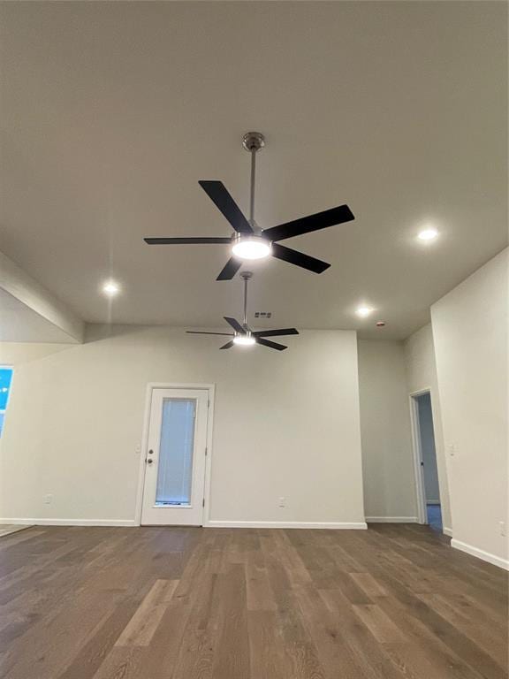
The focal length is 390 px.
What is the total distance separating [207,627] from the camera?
7.95ft

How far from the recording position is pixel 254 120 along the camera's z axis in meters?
2.39

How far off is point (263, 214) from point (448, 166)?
141 cm

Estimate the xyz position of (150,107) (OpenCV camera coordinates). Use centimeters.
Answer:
(-62, -137, 231)

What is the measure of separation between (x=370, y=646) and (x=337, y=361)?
442cm

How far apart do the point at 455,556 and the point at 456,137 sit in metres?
4.13

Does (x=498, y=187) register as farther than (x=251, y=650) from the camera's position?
Yes

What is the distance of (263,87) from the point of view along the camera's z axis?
7.16 feet

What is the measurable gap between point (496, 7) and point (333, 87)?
0.78 meters

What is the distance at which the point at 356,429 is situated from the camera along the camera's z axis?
6.10m

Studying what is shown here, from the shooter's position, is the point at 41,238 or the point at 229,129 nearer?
the point at 229,129

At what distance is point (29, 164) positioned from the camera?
2.79 m

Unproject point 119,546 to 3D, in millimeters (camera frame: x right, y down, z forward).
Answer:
(-1527, 2348, 4426)

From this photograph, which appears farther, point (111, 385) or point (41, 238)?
point (111, 385)

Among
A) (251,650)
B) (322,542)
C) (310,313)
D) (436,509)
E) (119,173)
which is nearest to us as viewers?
(251,650)

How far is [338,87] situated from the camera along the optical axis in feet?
7.12

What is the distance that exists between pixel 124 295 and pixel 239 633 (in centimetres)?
400

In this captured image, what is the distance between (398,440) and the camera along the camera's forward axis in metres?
6.66

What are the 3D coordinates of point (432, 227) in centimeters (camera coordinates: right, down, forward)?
(159, -100, 350)

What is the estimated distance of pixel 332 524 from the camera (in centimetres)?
571

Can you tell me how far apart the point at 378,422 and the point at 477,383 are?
8.64ft

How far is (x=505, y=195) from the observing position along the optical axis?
3.06 m

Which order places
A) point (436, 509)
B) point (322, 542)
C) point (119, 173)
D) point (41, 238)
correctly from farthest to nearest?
1. point (436, 509)
2. point (322, 542)
3. point (41, 238)
4. point (119, 173)
